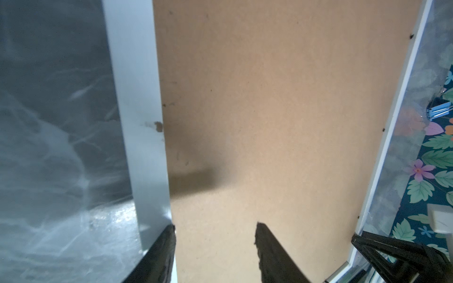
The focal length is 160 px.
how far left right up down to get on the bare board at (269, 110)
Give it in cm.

About 4.0 cm to the right and 5.6 cm up.

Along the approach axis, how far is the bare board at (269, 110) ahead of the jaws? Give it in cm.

Estimated 5.2 cm.

